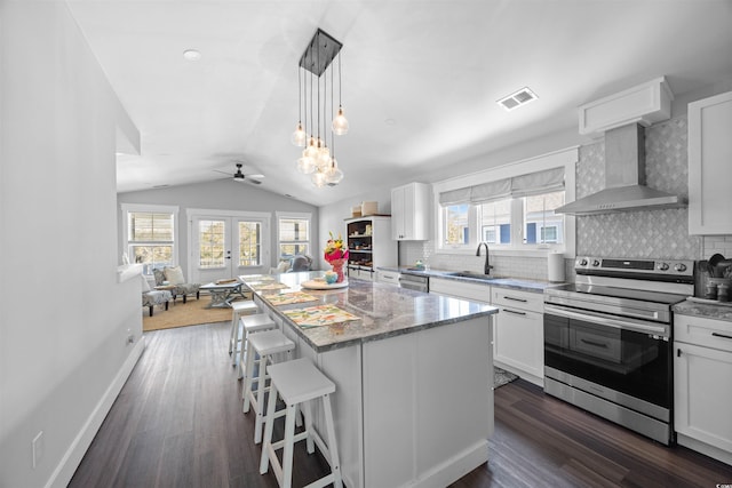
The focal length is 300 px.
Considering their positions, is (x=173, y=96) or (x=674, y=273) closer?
(x=674, y=273)

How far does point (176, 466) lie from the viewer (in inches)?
71.7

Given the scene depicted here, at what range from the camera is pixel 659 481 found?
1.66 m

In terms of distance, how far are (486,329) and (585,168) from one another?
6.82 ft

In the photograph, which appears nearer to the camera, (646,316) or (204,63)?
(646,316)

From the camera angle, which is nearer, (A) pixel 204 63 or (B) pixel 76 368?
(B) pixel 76 368

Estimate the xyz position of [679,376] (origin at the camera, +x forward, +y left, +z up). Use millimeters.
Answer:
(1902, -1978, -836)

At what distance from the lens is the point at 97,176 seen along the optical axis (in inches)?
92.7

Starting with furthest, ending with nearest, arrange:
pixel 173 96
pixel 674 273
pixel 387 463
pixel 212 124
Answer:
pixel 212 124, pixel 173 96, pixel 674 273, pixel 387 463

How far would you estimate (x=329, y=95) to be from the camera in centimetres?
335

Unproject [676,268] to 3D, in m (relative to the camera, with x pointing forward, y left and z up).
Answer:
(2.24, -2.31, -0.18)

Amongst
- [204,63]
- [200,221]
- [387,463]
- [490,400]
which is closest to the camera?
[387,463]

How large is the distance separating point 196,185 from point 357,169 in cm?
478

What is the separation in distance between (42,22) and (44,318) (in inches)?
59.5

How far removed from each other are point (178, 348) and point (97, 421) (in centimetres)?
183

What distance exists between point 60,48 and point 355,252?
4798mm

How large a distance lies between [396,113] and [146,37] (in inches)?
90.6

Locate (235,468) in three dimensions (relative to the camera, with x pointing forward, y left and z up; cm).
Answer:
(180, 78, -134)

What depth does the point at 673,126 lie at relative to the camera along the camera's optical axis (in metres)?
2.33

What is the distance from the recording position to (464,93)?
9.32ft

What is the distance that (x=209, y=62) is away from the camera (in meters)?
2.67

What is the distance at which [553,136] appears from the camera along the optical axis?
123 inches

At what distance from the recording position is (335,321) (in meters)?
1.59
